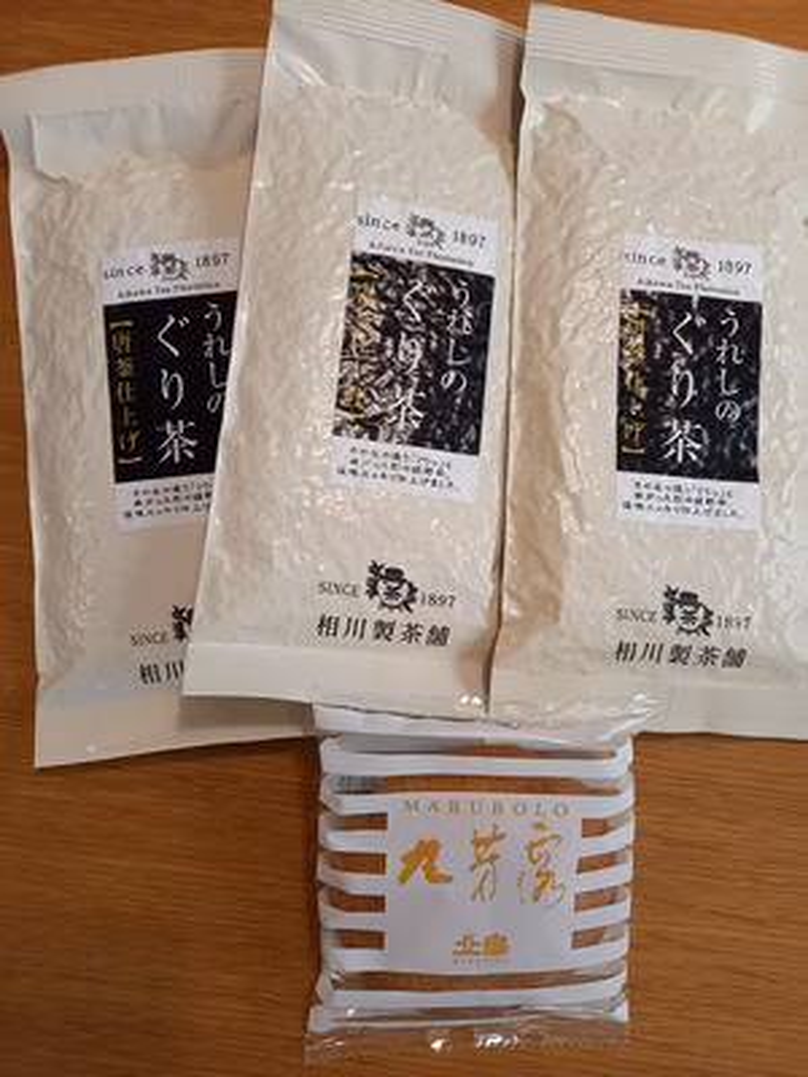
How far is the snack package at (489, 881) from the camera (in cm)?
22.7
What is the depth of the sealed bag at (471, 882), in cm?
22.7
